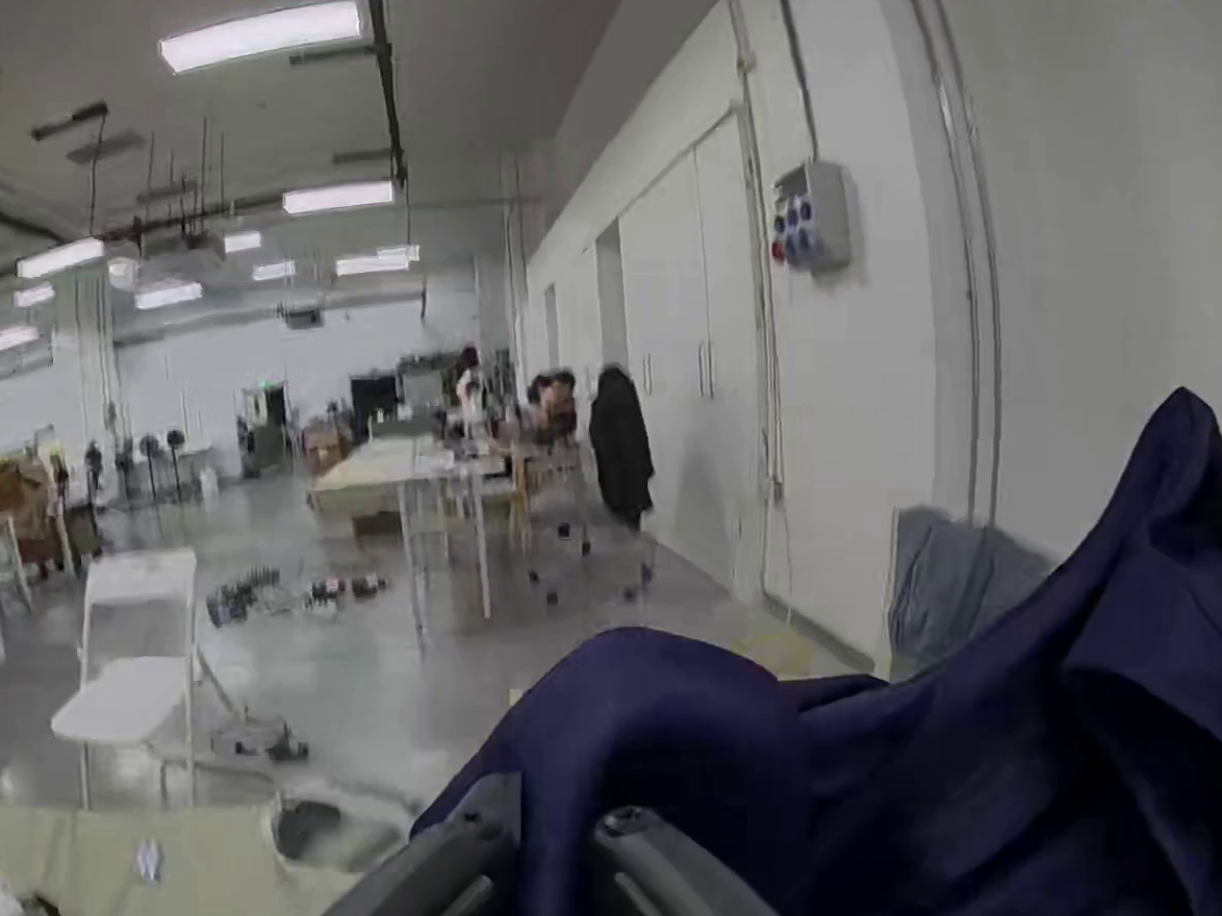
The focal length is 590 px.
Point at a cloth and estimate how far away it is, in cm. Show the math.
Position in the image: (620, 441)
Edge pixels: (606, 366), (634, 526)
Apparent size = √((634 − 606)² + (526 − 366)²) = 162 px
True size ≈ 80.7 cm
Distance from the camera = focal length × true size / apparent size = 590 × 80.7 / 162 = 293.9 cm
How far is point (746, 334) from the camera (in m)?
2.497
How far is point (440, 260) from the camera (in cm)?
544.8
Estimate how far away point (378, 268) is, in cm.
530.3
